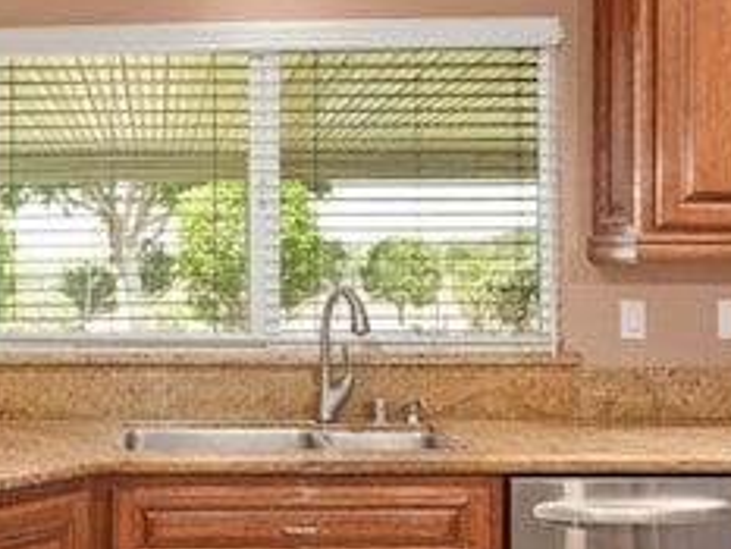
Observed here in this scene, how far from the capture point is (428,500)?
279 cm

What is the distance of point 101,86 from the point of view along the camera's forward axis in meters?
3.32

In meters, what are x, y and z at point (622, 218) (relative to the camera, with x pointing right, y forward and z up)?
(0.70, 3.37, 0.16)

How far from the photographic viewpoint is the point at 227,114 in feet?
11.2

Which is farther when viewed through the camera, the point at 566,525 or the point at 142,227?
the point at 142,227

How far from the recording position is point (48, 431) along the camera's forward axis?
2.98m

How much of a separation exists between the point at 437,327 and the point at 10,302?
1.31 meters

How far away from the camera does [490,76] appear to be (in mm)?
3555

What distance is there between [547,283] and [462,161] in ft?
1.49

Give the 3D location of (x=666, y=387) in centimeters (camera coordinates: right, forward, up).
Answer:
(87, 361, -34)

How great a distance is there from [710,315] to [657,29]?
905 mm

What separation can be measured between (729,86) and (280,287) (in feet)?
4.39

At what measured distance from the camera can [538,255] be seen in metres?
3.59

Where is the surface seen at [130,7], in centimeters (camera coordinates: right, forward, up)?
(-71, 330, 81)

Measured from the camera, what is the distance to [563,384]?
3.54 meters

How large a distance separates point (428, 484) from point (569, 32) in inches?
60.1

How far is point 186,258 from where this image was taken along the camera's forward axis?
3.38 metres

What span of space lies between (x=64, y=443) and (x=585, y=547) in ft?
4.28

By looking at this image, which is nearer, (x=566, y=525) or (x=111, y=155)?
(x=566, y=525)

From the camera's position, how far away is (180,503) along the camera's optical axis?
8.71 feet
